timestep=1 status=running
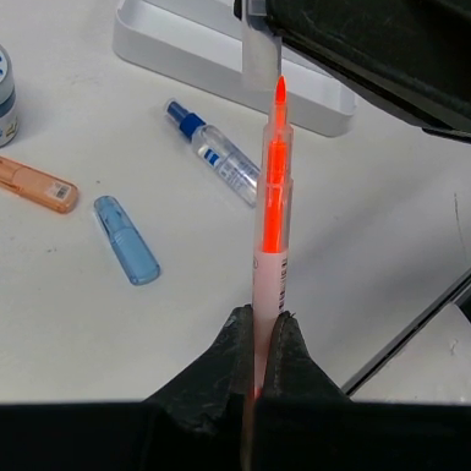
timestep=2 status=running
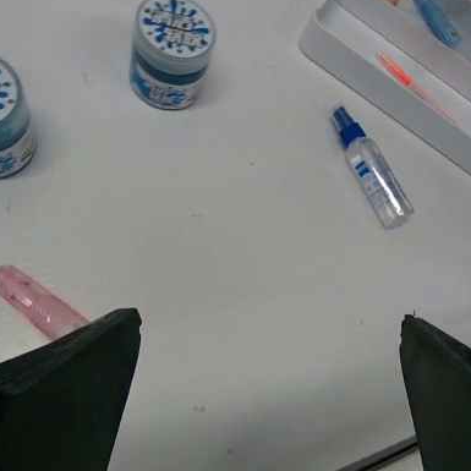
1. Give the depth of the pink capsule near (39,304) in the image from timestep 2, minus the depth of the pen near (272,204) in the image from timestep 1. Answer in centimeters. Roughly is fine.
22 cm.
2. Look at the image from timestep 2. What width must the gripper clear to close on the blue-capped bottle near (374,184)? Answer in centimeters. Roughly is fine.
~3 cm.
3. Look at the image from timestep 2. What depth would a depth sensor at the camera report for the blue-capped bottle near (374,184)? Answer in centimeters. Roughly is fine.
~46 cm.
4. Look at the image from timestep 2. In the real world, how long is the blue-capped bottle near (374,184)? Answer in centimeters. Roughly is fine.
~13 cm.
